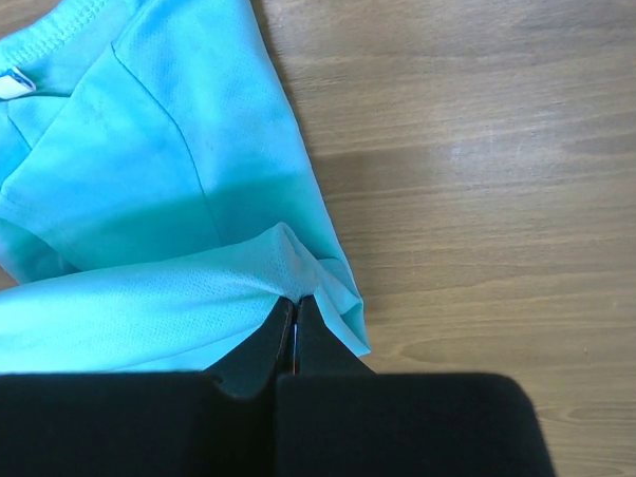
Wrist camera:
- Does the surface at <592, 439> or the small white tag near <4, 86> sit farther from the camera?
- The surface at <592, 439>.
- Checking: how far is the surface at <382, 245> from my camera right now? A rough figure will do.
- 25 centimetres.
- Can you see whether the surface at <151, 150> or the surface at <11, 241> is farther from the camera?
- The surface at <11, 241>.
